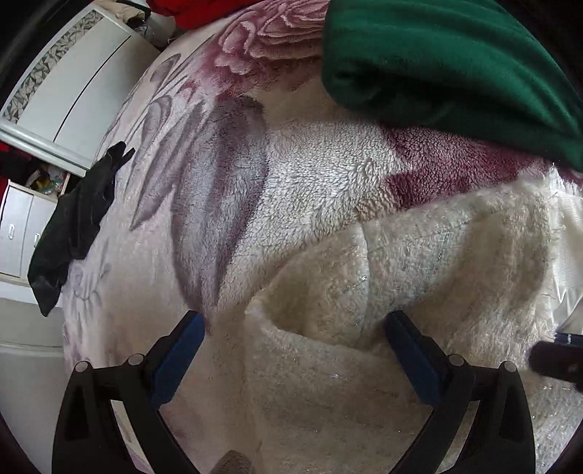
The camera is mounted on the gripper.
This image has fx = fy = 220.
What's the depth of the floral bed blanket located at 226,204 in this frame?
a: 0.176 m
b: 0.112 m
a
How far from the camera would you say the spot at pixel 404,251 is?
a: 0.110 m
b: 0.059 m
a
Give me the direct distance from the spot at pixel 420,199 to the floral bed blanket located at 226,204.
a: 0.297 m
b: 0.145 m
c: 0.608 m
b
